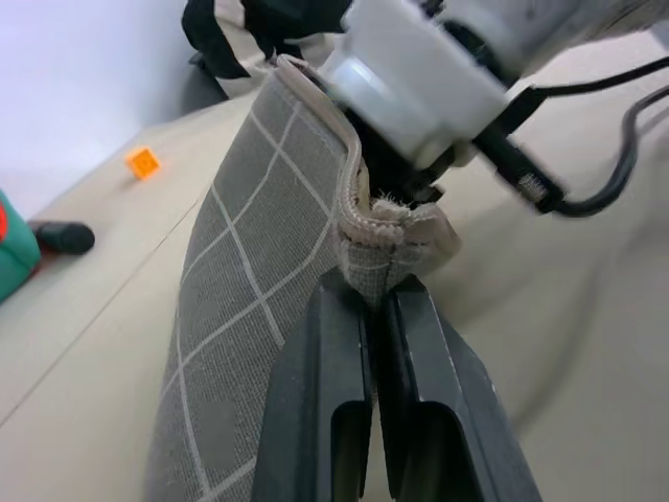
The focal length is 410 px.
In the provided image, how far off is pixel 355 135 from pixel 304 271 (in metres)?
0.040

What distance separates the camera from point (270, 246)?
0.434ft

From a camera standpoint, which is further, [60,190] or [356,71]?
[60,190]

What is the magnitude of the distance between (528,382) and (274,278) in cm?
10.1

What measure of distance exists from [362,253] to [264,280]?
0.204 feet

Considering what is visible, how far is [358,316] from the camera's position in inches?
2.70

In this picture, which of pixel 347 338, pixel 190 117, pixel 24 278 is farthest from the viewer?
pixel 190 117

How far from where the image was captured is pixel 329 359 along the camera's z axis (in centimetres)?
6.3

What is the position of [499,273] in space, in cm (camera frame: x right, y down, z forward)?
(7.9, 1.0, 19.1)

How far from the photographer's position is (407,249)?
0.071 metres

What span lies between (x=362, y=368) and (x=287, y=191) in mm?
84

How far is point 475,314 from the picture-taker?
17.9 centimetres

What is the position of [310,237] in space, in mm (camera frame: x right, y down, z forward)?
(-6, -4, 120)

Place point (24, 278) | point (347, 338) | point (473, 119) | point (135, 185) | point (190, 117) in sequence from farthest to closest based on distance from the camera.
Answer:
point (190, 117) > point (135, 185) > point (24, 278) > point (473, 119) > point (347, 338)

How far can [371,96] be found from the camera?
0.403ft

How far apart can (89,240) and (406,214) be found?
437 millimetres

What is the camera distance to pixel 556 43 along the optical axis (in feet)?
0.430

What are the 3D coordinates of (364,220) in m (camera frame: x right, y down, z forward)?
(0.006, -0.006, 0.070)

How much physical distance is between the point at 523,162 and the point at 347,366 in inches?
3.93

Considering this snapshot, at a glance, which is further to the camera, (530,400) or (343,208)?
(530,400)

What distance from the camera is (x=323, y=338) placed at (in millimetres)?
66

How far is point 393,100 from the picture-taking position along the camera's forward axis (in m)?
0.121

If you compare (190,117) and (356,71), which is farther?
(190,117)
